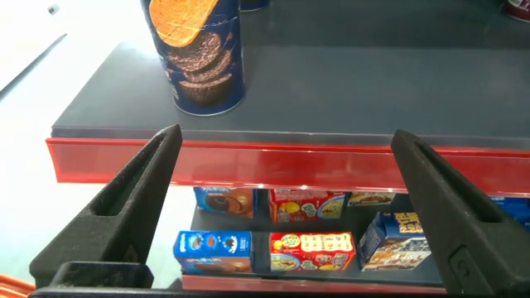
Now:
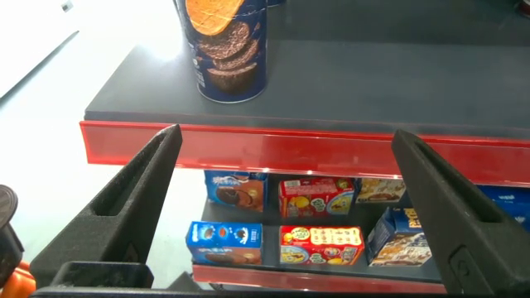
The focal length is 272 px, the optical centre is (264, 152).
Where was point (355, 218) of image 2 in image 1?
[347, 222]
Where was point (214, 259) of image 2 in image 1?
[204, 269]
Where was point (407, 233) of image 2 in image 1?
[397, 238]
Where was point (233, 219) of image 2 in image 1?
[221, 228]
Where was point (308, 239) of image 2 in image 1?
[298, 246]
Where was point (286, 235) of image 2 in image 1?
[275, 243]
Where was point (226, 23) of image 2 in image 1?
[195, 34]
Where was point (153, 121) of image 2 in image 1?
[125, 137]
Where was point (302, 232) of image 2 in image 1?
[292, 239]
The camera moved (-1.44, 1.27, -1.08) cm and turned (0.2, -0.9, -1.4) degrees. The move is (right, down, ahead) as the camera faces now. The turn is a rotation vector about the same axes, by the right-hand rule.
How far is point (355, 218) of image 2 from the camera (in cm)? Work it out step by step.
Match in image 1: (347, 222)
Lens distortion: small
Corrected for the turn = (347, 222) rotated by (-0.2, 0.9, 1.4) degrees = (350, 225)
Disparity in y = 225 - 218 = 7 px, too small to triangulate
Estimated depth ≈ 57.4 cm
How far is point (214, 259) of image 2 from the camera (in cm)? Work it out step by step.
Match in image 1: (204, 269)
Lens distortion: small
Corrected for the turn = (204, 269) rotated by (-0.2, 0.9, 1.4) degrees = (206, 268)
Disparity in y = 268 - 259 = 9 px, too small to triangulate
Estimated depth ≈ 51.0 cm
